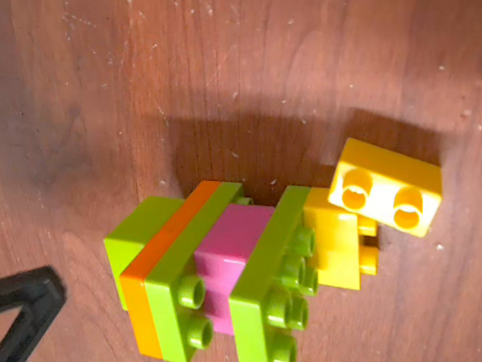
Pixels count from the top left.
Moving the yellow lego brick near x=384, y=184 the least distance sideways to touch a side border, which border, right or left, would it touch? Right.
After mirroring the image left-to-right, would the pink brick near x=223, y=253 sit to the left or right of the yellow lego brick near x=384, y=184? Right.
